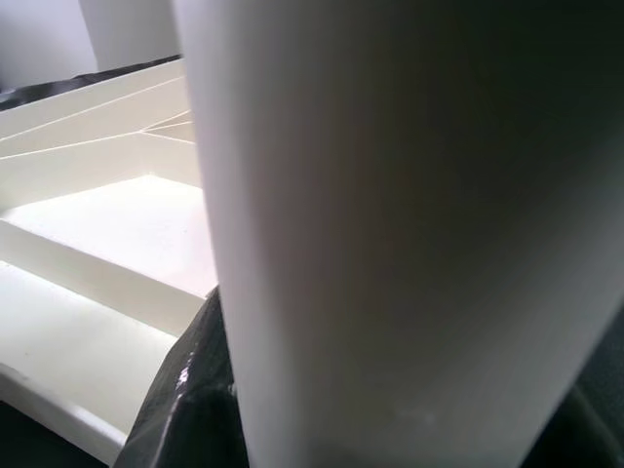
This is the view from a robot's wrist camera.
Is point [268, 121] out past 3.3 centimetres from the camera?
Yes
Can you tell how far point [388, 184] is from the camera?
4.7 centimetres
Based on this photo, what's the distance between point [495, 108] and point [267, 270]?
3.5 centimetres
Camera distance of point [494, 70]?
4.2 centimetres
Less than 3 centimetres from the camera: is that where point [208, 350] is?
No
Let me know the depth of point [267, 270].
5.6 centimetres
